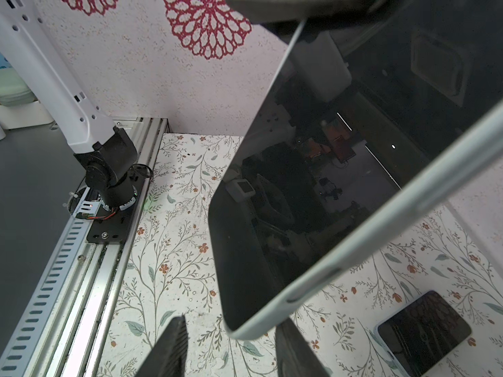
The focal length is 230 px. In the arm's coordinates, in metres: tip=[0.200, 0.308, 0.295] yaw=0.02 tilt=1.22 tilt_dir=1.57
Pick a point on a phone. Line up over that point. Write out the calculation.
Phone: pixel (424, 331)
Going straight down, the gripper lands at: (230, 329)
Gap right in the image: about 0.323 m
Gap up in the image: about 0.072 m
Image right, in the arm's axes = (cos(yaw), sin(yaw)) = (cos(0.02), sin(0.02)) = (1.000, 0.020)
Image up, in the arm's axes = (-sin(yaw), cos(yaw)) = (-0.020, 1.000)
Move = gap right * image right + gap up * image up = 0.323 * (1.000, 0.020) + 0.072 * (-0.020, 1.000) = (0.322, 0.078) m
New position = tip + move = (0.200, 0.308) + (0.322, 0.078) = (0.522, 0.386) m
Length of the move = sqrt(0.322^2 + 0.078^2) = 0.331 m
Lined up before the move (within 0.02 m)? 0.331 >= 0.02, so no
